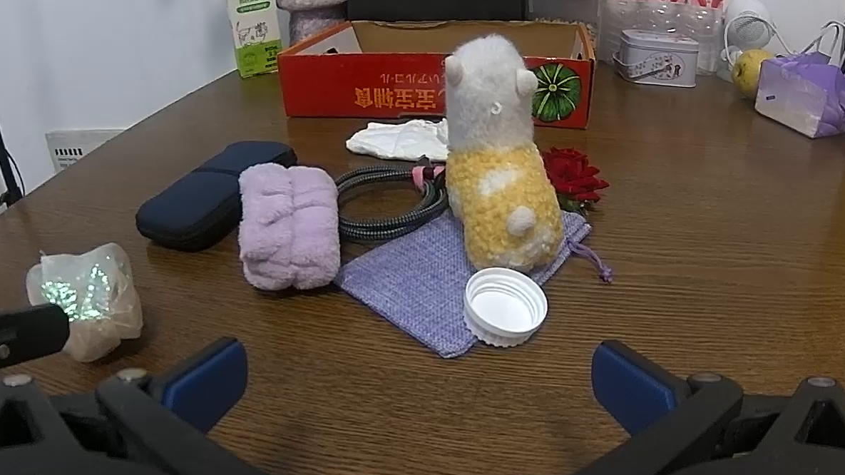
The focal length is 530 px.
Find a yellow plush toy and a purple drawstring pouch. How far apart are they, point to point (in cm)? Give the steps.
Yellow plush toy: at (500, 194), depth ≈ 27.0 cm
Purple drawstring pouch: at (413, 277), depth ≈ 29.6 cm
Difference across the image ≈ 6.4 cm
Depth difference = 29.6 − 27.0 = 2.6 cm
Distance = √(difference across the image² + depth difference²) = √(6.4² + 2.6²) = 6.9 cm
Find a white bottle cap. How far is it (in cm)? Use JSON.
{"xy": [505, 303], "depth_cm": 25.0}
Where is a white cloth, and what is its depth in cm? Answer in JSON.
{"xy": [418, 139], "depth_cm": 45.9}
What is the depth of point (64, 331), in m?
0.162
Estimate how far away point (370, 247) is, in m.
0.332
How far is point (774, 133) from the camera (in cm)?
49.4
